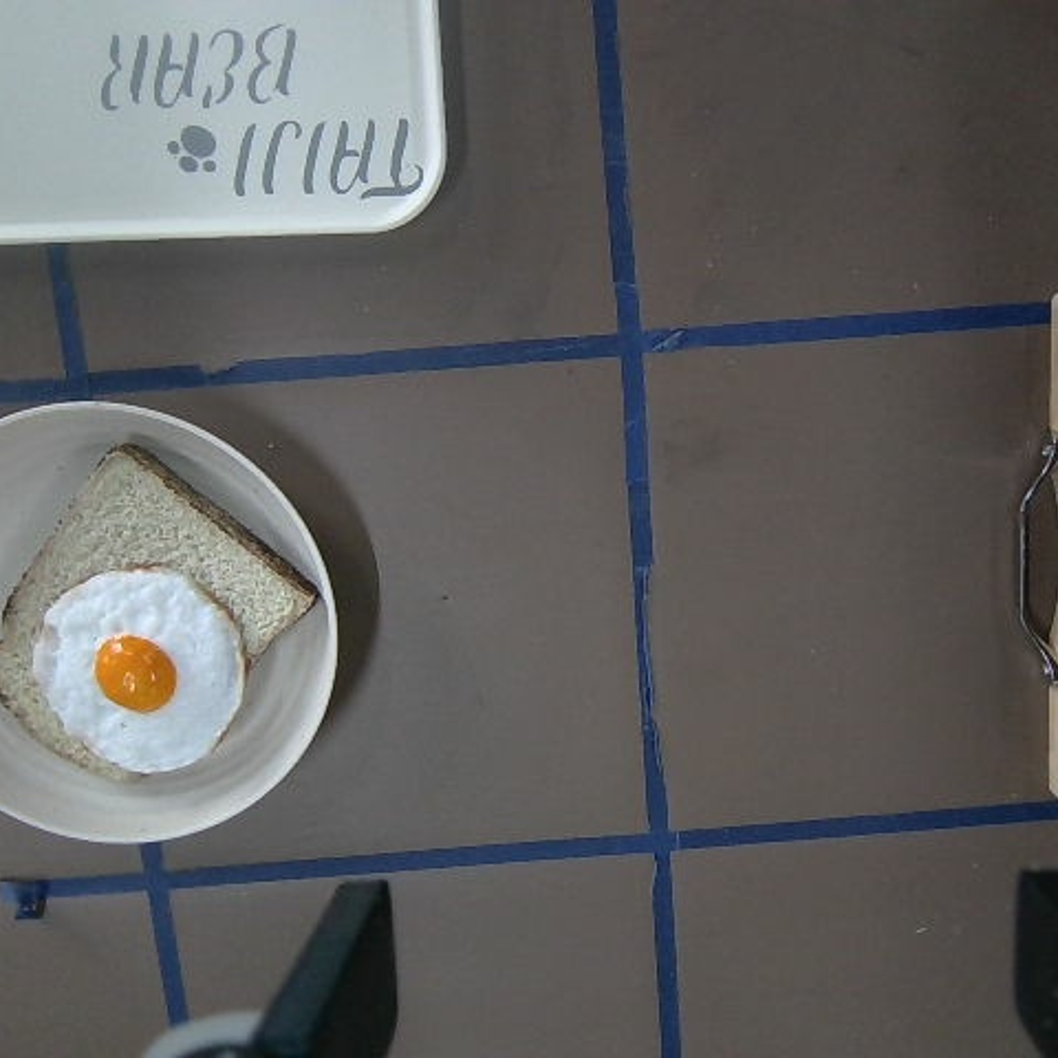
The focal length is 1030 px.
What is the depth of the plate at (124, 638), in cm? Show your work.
Real size ≈ 19.7 cm
Edges: (124, 406), (124, 840)
Size in the image = 840 − 406 = 434 px
Distance = focal length × real size ÷ size in the image = 1030 × 19.7 ÷ 434 = 46.8 cm
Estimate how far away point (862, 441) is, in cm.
46.3
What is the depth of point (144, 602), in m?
0.440
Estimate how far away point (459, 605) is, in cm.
47.2
